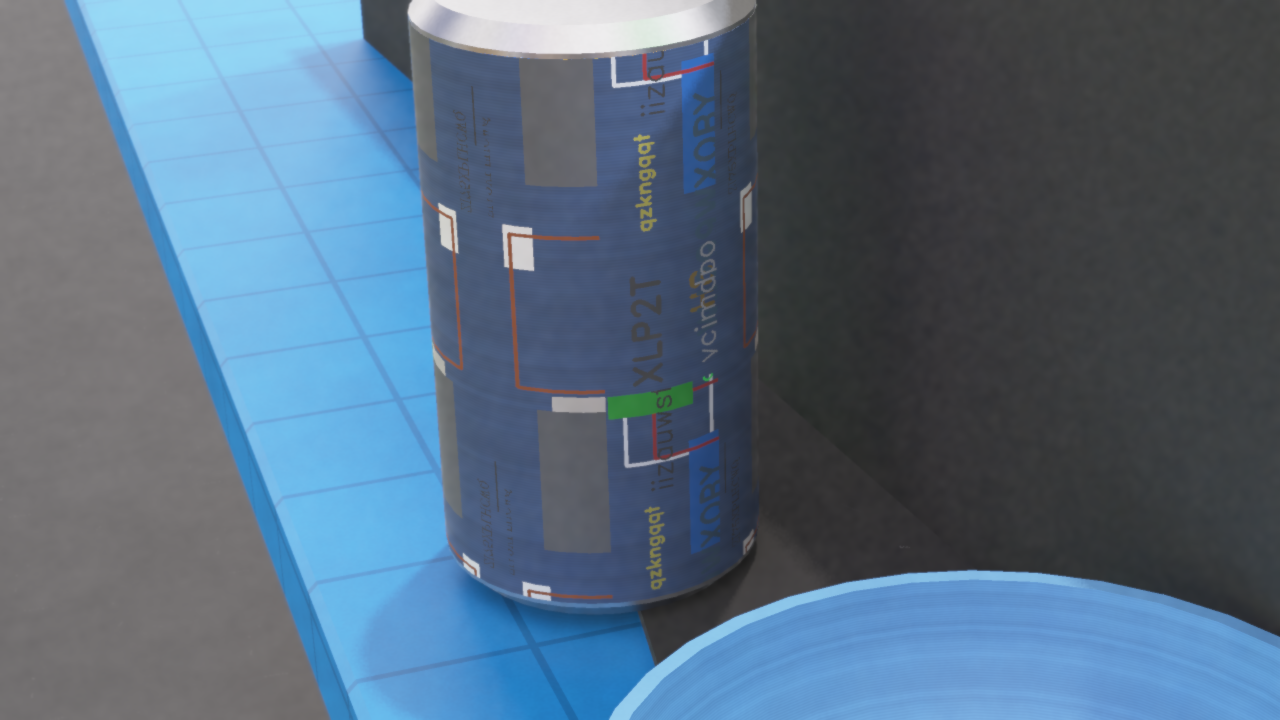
- What's the depth to pixel (73, 453)? Report lengths in millimetres.
- 2493 mm
- Compare the depth of pixel (1101, 701) and pixel (660, 498). Which is farther?
- pixel (660, 498)
- Tell me the distance from the viewpoint to pixel (493, 141). Report lengths in millimetres.
- 400 mm
- How far away does the can at (592, 291) sit from the point where this was shot? Report lengths in millimetres.
- 408 mm
